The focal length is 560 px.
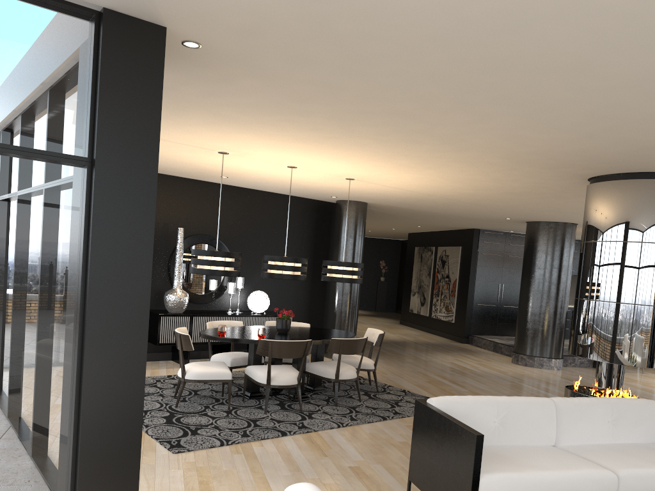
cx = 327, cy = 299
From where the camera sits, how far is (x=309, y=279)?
997 cm

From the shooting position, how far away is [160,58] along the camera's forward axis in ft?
9.11

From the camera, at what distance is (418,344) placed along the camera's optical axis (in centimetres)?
1264

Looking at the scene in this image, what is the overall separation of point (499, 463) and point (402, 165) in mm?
3506

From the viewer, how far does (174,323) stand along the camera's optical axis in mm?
7837

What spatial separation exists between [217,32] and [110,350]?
1.66 m

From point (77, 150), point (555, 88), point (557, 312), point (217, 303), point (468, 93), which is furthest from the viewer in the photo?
point (557, 312)

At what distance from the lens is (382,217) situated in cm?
1240

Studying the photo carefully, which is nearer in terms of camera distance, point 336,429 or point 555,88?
point 555,88

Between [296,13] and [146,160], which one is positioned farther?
[146,160]

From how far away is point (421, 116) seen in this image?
4.03 m

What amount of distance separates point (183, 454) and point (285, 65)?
3.09 m

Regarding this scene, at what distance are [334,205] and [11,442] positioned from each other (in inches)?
315

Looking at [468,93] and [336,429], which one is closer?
[468,93]

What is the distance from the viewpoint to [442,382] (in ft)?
27.8

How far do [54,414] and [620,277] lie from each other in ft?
16.4

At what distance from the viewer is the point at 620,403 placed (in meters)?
4.21

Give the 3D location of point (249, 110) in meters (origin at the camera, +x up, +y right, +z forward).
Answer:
(1.42, -0.59, 4.23)

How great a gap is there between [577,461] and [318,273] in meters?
6.88

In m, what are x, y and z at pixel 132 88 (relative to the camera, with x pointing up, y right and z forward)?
(1.02, -0.94, 2.71)

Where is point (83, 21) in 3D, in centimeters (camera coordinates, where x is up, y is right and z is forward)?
(131, -115, 267)

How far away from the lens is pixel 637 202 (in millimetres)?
5347

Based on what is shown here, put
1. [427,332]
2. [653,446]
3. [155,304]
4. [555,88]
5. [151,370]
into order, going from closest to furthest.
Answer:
[555,88]
[653,446]
[151,370]
[155,304]
[427,332]
